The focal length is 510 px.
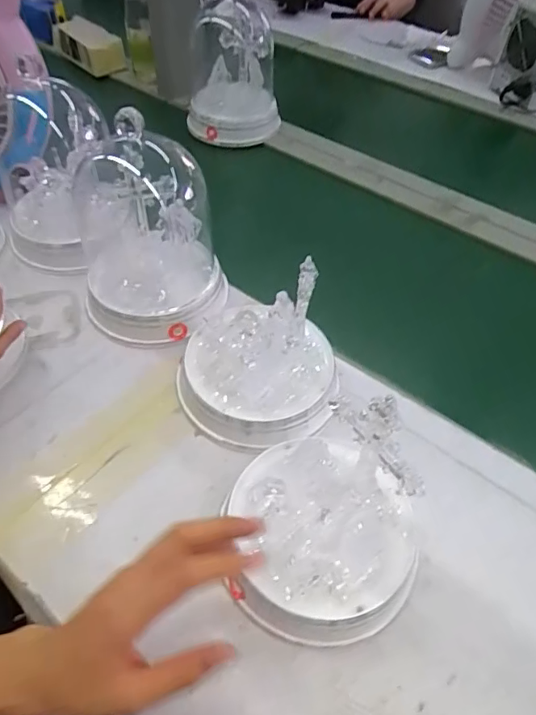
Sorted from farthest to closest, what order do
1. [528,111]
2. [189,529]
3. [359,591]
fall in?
[528,111], [359,591], [189,529]

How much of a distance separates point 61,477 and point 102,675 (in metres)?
0.19

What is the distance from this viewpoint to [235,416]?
0.43m

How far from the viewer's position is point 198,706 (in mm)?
330

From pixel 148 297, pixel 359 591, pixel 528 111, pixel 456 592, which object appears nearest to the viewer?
pixel 359 591

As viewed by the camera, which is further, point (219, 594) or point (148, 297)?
point (148, 297)

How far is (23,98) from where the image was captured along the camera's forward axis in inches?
21.05

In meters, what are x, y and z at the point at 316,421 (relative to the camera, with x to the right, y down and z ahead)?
(0.042, 0.055, 0.438)

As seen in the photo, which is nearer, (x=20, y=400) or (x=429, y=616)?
(x=429, y=616)

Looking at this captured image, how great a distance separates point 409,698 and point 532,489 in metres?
0.20

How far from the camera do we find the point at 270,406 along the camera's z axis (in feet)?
1.46

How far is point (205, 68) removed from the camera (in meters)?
0.84

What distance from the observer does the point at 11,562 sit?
382 millimetres

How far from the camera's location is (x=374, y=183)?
2.438 feet

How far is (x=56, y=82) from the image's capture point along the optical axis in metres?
0.53

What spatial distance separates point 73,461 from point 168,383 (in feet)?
0.36

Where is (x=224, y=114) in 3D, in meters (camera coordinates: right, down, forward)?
(-0.069, -0.380, 0.796)

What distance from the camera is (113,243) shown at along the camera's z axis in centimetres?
52.7

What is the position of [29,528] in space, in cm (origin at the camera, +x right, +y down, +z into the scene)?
(-18.7, 13.5, 39.8)

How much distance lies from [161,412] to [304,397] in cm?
13.4

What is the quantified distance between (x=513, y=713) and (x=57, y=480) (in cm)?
37.1

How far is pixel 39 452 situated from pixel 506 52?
1.01 meters

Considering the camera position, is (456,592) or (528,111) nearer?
(456,592)
